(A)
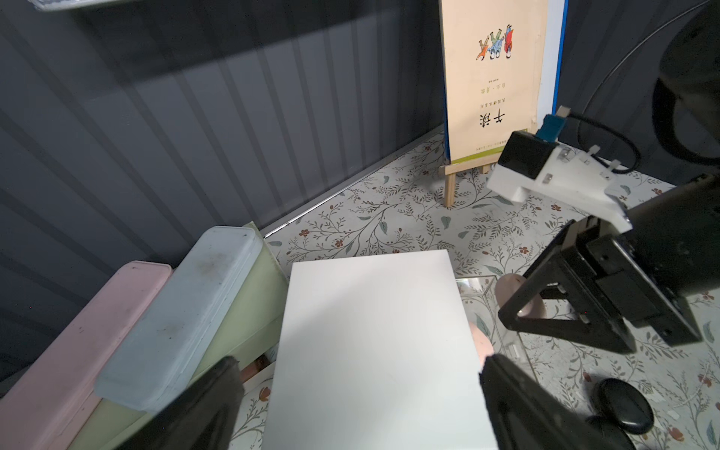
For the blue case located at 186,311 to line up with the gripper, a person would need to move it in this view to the right.
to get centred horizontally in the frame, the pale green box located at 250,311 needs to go right.
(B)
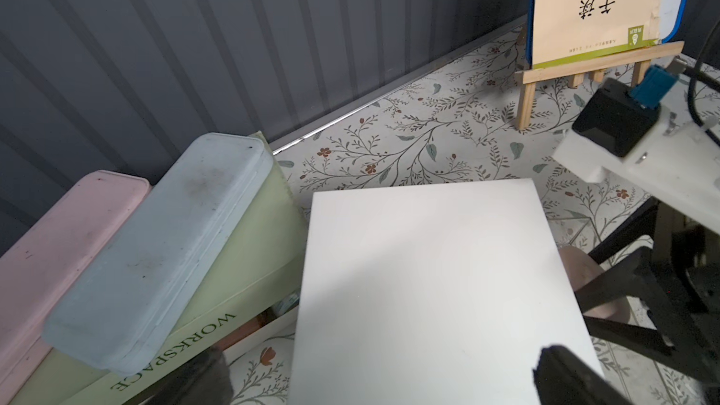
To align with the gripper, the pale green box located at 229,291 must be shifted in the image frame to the right.
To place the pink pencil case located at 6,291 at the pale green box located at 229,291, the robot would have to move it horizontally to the right in the image.
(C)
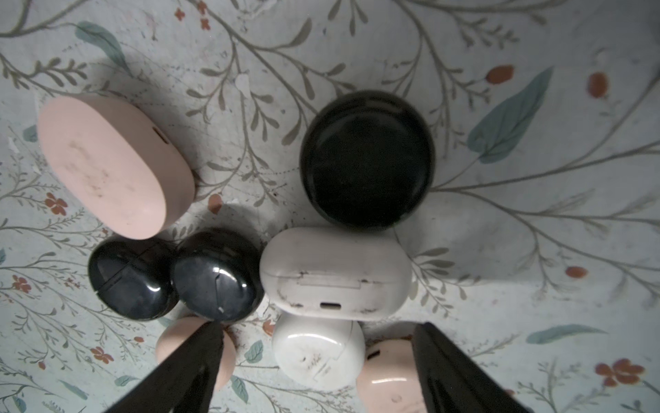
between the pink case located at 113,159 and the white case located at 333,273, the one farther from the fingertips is the pink case.
